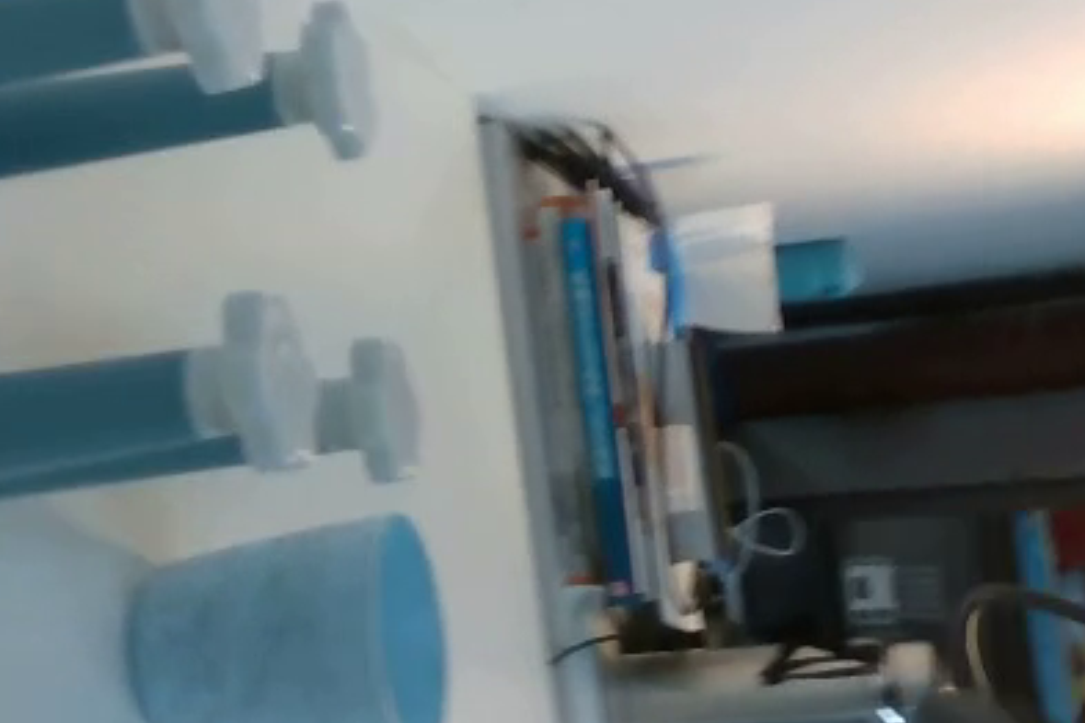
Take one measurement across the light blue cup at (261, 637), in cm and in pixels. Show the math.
Physical span ≈ 10.8 cm
Endpoints: (128, 637), (443, 637)
Span in the image = 443 − 128 = 315 px
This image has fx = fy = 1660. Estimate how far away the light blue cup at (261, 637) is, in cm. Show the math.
Depth = focal length × physical span / span in the image = 1660 × 10.8 / 315 = 56.9 cm
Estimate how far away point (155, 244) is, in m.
0.634
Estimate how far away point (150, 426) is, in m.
0.306
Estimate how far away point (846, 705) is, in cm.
118.1
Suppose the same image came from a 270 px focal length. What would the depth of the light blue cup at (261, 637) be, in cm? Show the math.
Depth = focal length × physical span / span in the image = 270 × 10.8 / 315 = 9.3 cm
